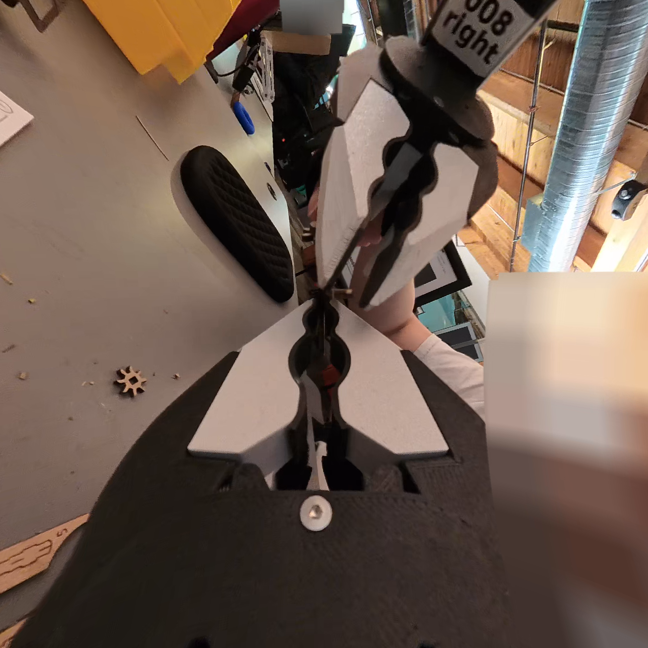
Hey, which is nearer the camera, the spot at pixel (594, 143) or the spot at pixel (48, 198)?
The spot at pixel (48, 198)

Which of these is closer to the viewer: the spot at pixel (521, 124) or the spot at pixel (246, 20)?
The spot at pixel (246, 20)

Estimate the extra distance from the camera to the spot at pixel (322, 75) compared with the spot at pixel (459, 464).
Approx. 1598 mm

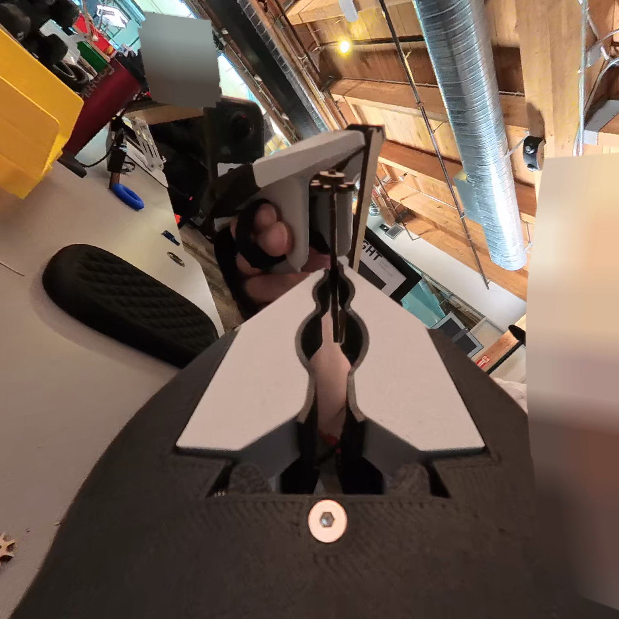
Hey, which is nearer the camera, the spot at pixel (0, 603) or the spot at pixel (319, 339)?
The spot at pixel (319, 339)

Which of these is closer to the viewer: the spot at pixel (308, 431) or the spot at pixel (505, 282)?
The spot at pixel (308, 431)

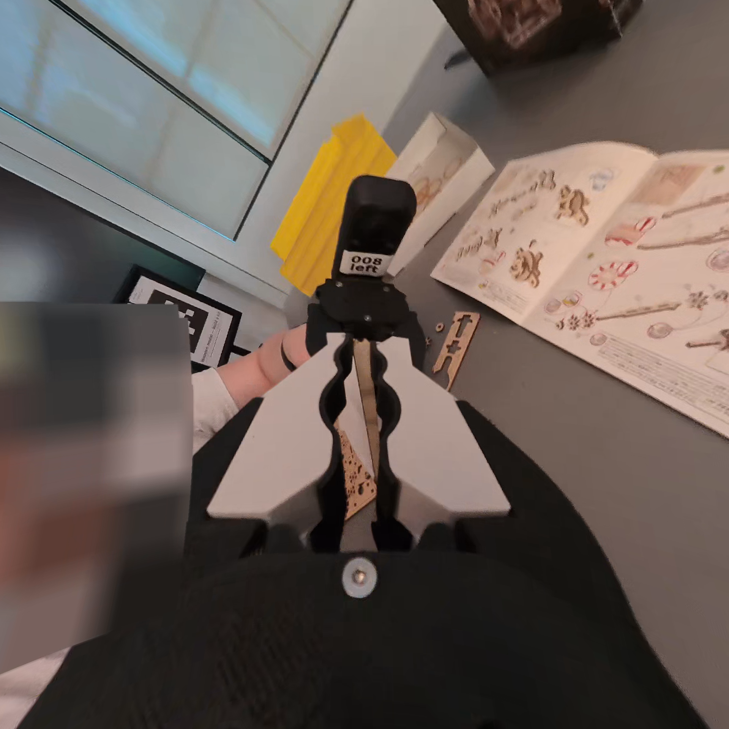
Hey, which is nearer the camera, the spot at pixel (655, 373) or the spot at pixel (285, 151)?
The spot at pixel (655, 373)

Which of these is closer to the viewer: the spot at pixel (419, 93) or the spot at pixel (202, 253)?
The spot at pixel (419, 93)

